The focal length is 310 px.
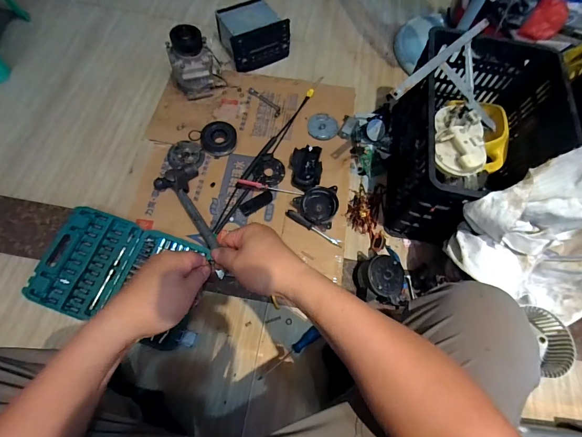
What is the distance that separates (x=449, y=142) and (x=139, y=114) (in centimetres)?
93.3

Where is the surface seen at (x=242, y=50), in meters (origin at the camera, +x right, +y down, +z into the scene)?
(-0.163, -0.566, 1.042)

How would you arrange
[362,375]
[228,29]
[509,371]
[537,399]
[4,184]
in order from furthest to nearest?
[228,29]
[4,184]
[537,399]
[509,371]
[362,375]

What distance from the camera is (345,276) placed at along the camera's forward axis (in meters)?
0.829

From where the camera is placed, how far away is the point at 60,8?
1285mm

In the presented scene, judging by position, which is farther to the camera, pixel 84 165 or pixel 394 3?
pixel 394 3

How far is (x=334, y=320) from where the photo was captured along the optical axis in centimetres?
30.1

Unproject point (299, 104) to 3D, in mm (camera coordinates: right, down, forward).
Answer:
(28, -383, 1039)

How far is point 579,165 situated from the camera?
641 millimetres

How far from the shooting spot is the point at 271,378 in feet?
2.343

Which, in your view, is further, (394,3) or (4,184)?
(394,3)

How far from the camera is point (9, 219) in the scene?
2.798ft

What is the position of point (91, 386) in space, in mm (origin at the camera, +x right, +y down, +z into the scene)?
(-176, 148, 271)

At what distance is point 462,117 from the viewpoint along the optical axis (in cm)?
75.4

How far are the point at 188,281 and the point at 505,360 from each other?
1.137 ft

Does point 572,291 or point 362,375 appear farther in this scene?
point 572,291

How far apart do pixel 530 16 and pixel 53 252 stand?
1.659 meters

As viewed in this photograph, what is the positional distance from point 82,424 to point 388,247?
74.0cm

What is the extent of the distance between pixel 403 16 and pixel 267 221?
1.076 metres

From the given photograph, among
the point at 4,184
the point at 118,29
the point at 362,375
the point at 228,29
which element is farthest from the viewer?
the point at 118,29

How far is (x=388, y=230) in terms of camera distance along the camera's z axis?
0.882 meters

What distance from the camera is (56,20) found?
125.7 centimetres

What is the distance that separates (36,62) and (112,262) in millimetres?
917
